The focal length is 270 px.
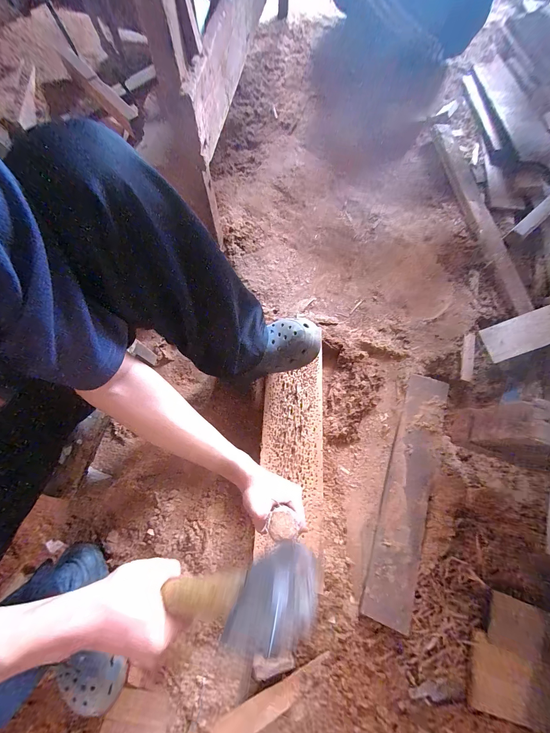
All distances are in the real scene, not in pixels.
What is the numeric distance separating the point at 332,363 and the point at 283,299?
0.208 meters

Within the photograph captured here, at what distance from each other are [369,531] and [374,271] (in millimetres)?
612

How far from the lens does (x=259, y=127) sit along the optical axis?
0.848m

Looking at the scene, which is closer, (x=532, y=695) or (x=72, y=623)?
(x=72, y=623)

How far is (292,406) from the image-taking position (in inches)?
22.66

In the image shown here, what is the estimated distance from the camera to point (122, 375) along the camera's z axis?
0.306m

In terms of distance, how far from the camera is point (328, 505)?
56.6cm

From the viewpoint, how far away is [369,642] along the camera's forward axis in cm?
51.9

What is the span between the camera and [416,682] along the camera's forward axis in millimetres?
515

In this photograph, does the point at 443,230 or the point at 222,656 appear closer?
the point at 222,656

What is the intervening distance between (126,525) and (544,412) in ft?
2.433

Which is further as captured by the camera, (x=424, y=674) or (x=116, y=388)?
(x=424, y=674)

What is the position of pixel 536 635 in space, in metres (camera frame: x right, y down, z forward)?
(0.457, 0.471, 0.515)

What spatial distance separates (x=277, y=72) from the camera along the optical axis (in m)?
0.872

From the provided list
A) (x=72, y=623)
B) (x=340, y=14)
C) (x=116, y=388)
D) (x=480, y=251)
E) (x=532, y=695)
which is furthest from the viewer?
(x=340, y=14)

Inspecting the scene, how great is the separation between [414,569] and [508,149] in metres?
1.181

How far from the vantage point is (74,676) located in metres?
0.454

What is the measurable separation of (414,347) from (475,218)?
0.453 metres

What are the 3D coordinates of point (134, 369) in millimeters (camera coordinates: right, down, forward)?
(-165, 3, 314)

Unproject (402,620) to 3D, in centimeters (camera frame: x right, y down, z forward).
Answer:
(22.6, 45.5, 51.3)

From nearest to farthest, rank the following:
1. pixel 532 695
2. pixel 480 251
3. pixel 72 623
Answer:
1. pixel 72 623
2. pixel 532 695
3. pixel 480 251

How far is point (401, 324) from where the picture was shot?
0.700m

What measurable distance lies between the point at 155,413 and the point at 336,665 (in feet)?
1.888
